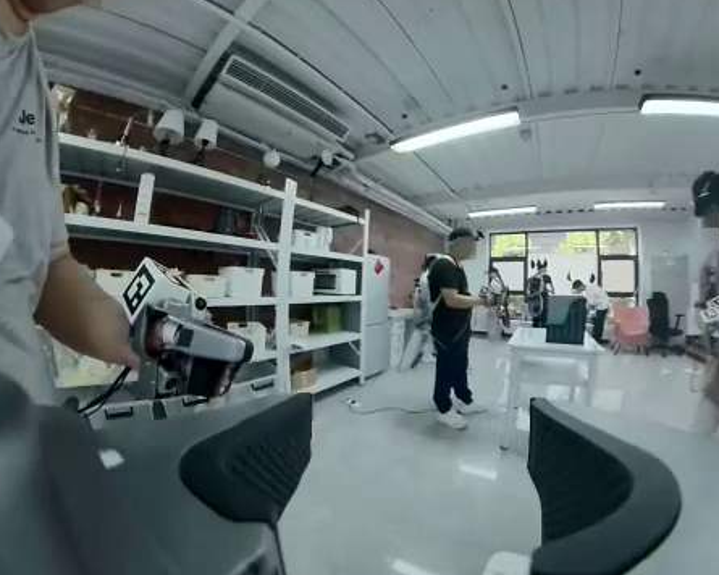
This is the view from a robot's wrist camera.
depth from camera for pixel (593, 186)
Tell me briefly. Somewhere near 2.4 metres.
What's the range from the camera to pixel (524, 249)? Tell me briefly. It's about 4.8 metres away.
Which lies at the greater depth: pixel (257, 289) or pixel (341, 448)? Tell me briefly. I think pixel (257, 289).
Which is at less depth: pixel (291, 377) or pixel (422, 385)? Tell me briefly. That would be pixel (291, 377).
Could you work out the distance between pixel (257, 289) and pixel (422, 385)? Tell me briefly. My estimate is 2.1 metres.
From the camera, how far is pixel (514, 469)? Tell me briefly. Around 1.2 metres.
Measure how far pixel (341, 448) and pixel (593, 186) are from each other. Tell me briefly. I'd say 4.5 metres.
